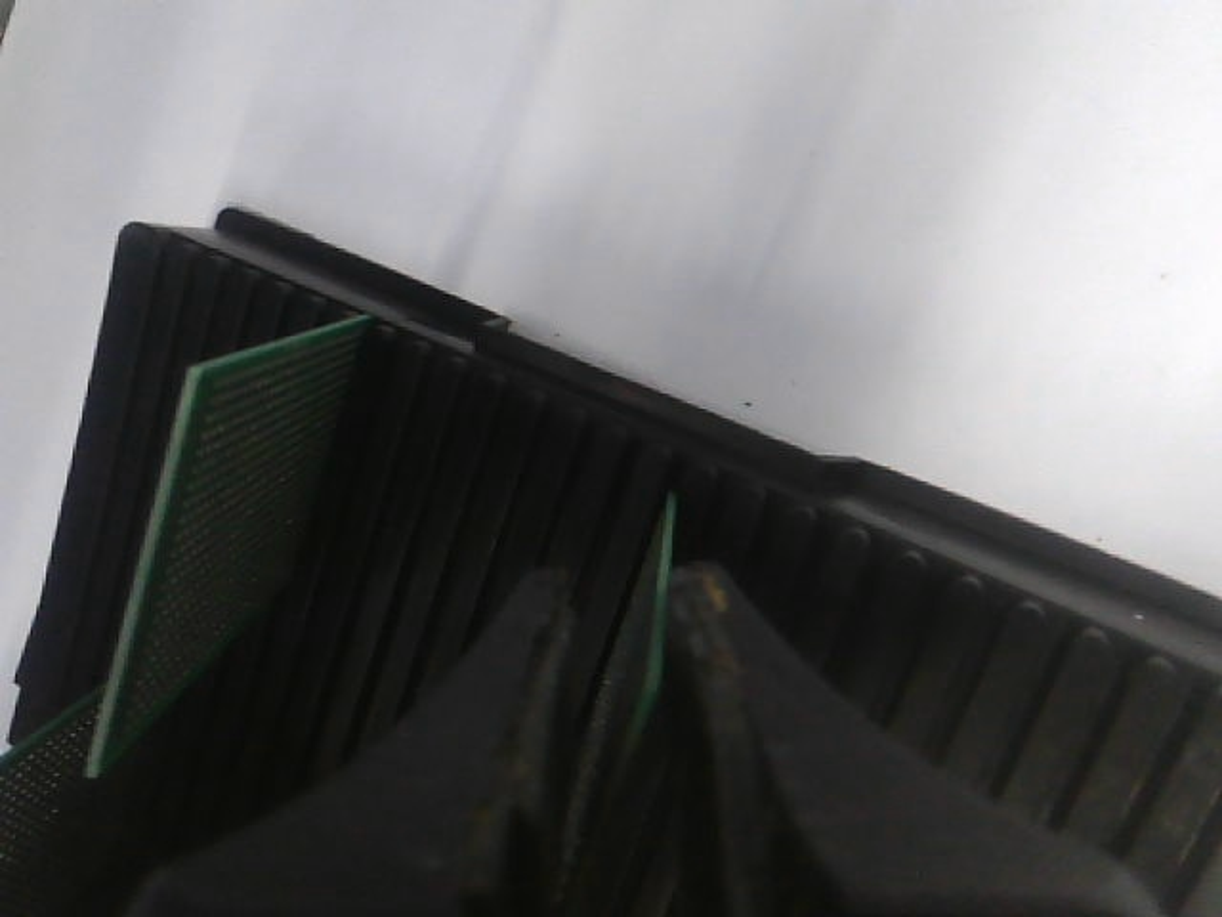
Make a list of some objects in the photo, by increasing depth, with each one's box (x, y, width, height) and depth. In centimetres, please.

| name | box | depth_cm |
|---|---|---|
| black slotted rack | [11, 210, 1211, 703] | 14.3 |
| green circuit board | [88, 317, 284, 461] | 14.9 |

